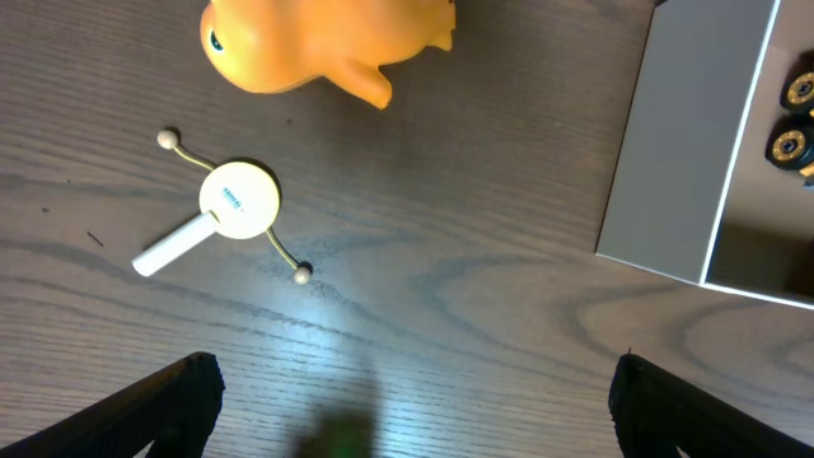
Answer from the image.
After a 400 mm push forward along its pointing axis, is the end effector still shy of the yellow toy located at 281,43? No
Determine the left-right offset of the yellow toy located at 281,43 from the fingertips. 6.6 cm to the left
